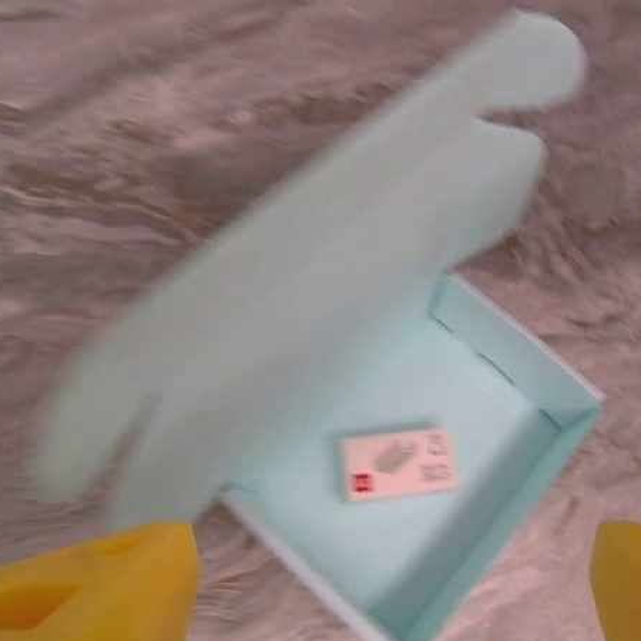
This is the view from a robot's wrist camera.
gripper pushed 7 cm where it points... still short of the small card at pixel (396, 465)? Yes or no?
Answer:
Yes
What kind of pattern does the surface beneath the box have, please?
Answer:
A streaky, marble-like pattern.
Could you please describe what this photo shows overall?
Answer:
An open, pale blue-green box with its lid raised sits on a brownish surface with a streaky pattern. Inside the box is a small, light-coloured rectangular item with printing on it. Yellow gripper fingers are visible at the lower left and right edges.
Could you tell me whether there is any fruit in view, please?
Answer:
No, there isn't.
